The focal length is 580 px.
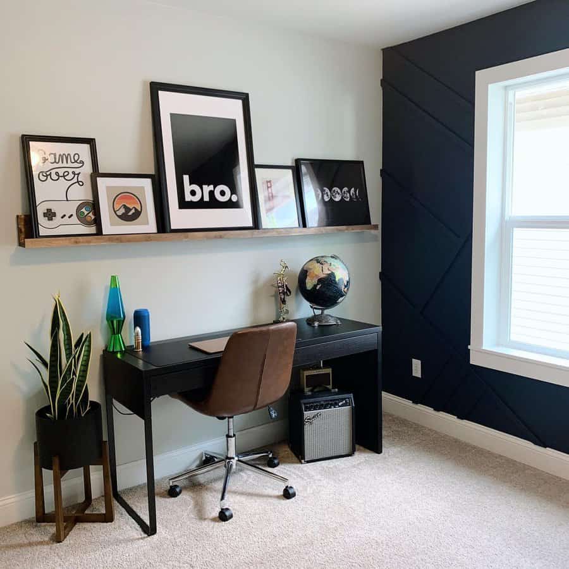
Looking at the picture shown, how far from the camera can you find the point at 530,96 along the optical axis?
3000 millimetres

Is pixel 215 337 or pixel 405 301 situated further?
pixel 405 301

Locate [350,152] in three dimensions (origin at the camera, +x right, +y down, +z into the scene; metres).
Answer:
(0.41, -0.82, 3.61)

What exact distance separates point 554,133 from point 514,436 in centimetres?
160

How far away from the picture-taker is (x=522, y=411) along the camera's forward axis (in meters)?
3.10

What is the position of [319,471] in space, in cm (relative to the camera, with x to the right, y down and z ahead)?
(18, 97, 303)

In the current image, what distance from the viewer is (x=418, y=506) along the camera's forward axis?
2.66 m

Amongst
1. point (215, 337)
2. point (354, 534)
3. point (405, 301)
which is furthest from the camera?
point (405, 301)

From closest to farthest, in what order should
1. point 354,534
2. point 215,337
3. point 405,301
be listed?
point 354,534
point 215,337
point 405,301

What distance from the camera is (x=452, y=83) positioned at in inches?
128

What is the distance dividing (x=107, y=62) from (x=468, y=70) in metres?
1.88

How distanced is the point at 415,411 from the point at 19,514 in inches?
90.7

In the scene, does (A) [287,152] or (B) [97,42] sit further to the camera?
(A) [287,152]

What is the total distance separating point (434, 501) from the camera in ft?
8.87

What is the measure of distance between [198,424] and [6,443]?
0.95 meters

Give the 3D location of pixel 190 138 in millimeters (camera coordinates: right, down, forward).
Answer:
(-473, -737, 2934)

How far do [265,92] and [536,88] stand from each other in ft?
4.61

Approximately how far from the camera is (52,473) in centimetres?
254

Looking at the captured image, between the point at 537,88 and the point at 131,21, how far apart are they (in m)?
2.03

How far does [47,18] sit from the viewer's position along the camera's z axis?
100 inches

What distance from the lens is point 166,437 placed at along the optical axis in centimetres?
304

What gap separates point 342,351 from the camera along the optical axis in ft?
10.1

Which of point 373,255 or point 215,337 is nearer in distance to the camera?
point 215,337
